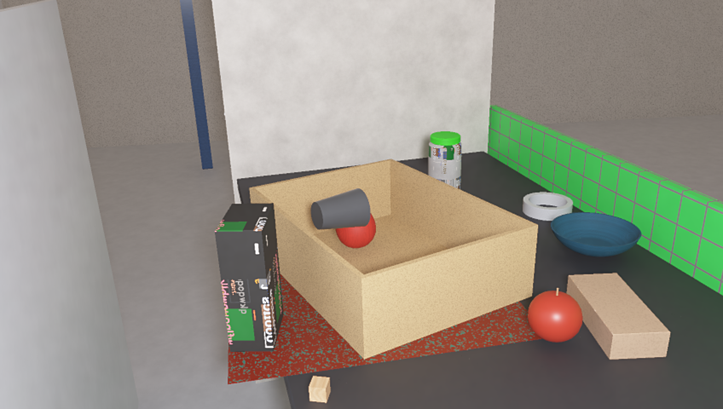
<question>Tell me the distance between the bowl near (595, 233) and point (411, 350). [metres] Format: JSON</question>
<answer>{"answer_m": 0.499}</answer>
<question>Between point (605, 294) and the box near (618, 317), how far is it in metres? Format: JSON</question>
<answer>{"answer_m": 0.060}</answer>
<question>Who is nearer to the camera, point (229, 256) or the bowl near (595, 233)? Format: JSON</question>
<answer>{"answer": "point (229, 256)"}</answer>
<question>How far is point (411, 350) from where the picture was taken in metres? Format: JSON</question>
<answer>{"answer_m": 0.810}</answer>
